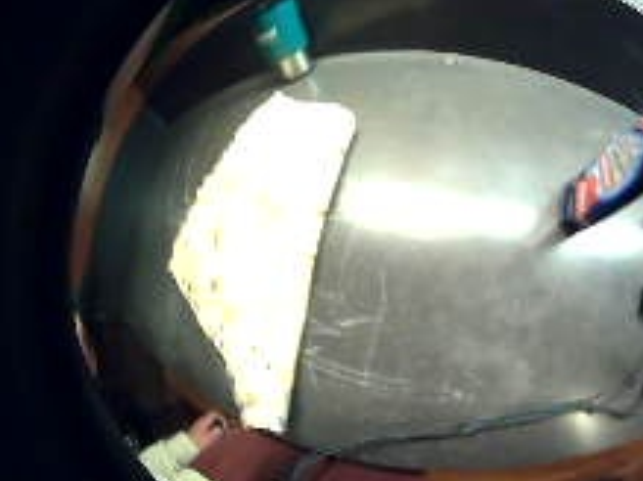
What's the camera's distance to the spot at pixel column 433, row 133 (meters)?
It's 0.255 metres away.
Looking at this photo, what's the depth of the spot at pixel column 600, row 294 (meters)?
Depth: 0.104 metres.
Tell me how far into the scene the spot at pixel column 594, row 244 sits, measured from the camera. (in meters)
Around 0.121 metres.
